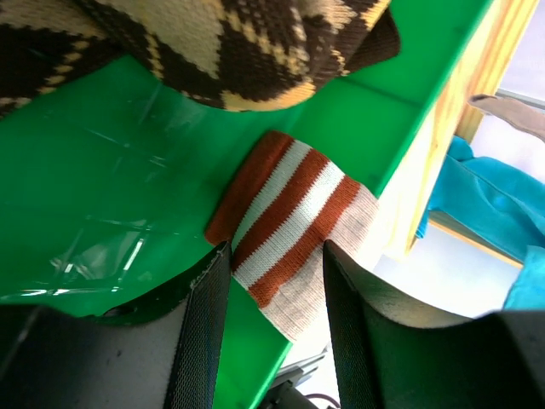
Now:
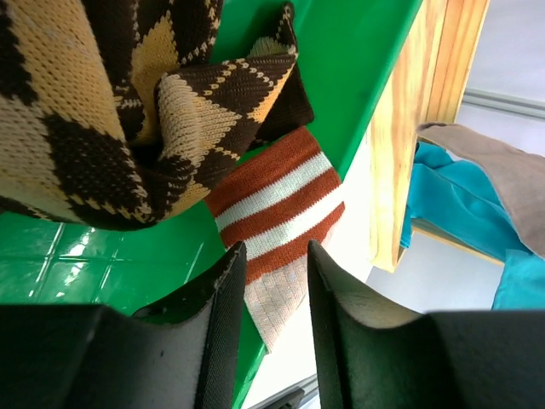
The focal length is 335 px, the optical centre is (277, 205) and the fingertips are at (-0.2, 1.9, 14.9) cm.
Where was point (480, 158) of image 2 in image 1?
[541, 132]
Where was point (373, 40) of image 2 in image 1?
out of view
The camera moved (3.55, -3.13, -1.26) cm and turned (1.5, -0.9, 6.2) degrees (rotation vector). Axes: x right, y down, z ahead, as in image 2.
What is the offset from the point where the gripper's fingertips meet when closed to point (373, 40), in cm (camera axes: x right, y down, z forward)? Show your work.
In image 1: out of view, so can't triangulate
Depth by eye: about 17.7 cm
Right of the camera = (x - centre x) * depth / focal length = (373 - 277) * 17.7 / 335 = 5.1 cm
Down from the camera = (y - centre y) * depth / focal length = (40 - 205) * 17.7 / 335 = -8.7 cm
Offset = (right, down, depth) - fingertips = (5.1, -8.7, 17.7) - (-0.2, 1.9, 14.9) = (5.3, -10.6, 2.8) cm
Between the fingers? no
